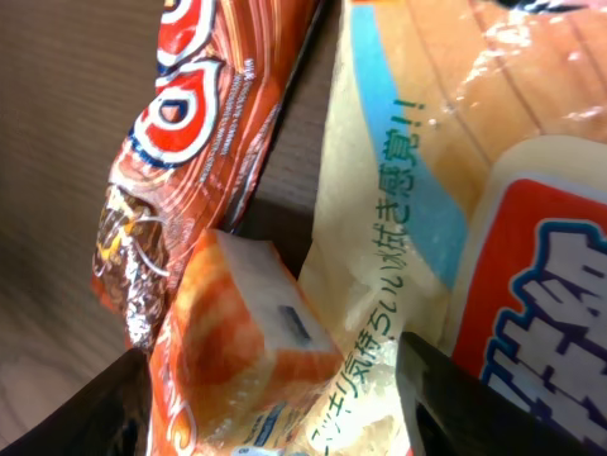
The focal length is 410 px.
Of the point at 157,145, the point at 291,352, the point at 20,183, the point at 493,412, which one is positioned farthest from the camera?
the point at 20,183

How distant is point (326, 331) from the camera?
101 mm

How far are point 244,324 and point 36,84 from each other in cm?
15.6

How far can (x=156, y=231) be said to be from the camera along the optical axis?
0.392 ft

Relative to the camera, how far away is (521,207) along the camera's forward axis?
6.8 centimetres

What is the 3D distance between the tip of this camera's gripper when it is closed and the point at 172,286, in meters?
0.046

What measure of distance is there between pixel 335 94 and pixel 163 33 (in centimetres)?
4.7

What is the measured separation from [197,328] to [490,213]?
0.066 metres

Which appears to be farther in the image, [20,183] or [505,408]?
[20,183]

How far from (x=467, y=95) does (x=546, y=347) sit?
41 millimetres

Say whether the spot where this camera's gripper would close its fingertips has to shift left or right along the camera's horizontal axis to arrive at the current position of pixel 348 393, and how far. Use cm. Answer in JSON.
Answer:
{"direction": "right", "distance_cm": 2.1}

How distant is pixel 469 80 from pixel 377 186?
0.083ft

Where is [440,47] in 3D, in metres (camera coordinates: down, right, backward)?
(-0.028, 0.021, -0.067)

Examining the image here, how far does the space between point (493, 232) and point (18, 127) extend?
19.9cm

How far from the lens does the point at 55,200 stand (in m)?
0.171

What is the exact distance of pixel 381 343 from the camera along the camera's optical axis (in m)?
0.097

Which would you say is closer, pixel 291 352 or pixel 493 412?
pixel 493 412

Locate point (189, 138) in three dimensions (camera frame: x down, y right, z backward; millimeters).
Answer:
(-25, -32, -111)

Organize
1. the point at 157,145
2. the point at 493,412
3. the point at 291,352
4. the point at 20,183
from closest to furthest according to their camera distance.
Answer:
the point at 493,412 < the point at 291,352 < the point at 157,145 < the point at 20,183

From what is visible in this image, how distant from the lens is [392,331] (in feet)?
0.309

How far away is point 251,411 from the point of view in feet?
0.279

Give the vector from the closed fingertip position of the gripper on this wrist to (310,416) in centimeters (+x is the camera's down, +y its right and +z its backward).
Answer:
(1.3, 1.2, -0.9)

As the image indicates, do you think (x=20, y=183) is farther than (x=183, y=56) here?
Yes

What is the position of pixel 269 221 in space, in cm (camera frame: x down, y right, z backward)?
(-0.2, -1.1, -12.8)

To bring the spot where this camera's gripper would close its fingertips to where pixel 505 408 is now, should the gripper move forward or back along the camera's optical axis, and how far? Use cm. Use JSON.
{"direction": "back", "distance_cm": 2.9}

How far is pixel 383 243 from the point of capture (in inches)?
3.44

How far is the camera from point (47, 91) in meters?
0.165
